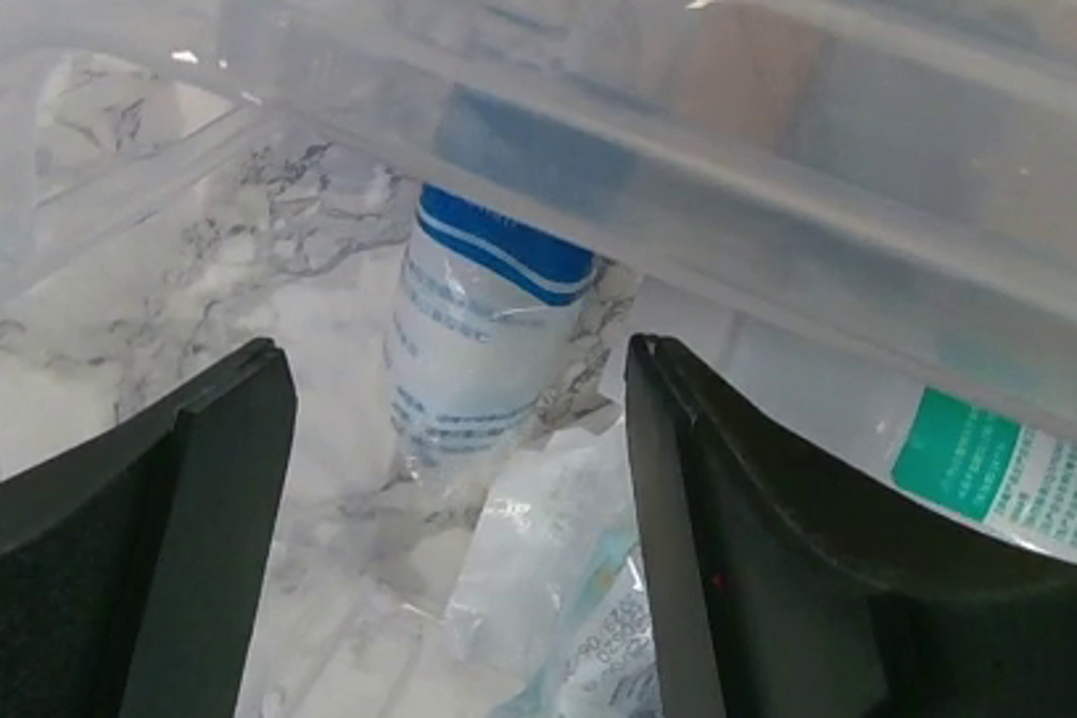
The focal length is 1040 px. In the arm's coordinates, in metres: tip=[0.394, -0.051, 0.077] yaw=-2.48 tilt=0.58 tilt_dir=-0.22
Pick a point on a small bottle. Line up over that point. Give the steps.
Small bottle: at (492, 289)
Where the gripper would land: (520, 282)
Offset right in the picture ≈ -0.005 m
Offset up in the picture ≈ -0.002 m
Picture right, in the arm's axes = (cos(yaw), sin(yaw)) = (cos(-2.48), sin(-2.48)) = (-0.789, -0.614)
Picture up, in the arm's axes = (-sin(yaw), cos(yaw)) = (0.614, -0.789)
Move = offset right · picture right + offset up · picture up = -0.005 · (-0.789, -0.614) + (-0.002) · (0.614, -0.789) = (0.003, 0.005) m
Goal = tip + move = (0.394, -0.051) + (0.003, 0.005) = (0.397, -0.046) m
Distance to move = √(0.003² + 0.005²) = 0.006 m
Lined up before moving (within 0.02 m)? 0.006 < 0.02, so yes
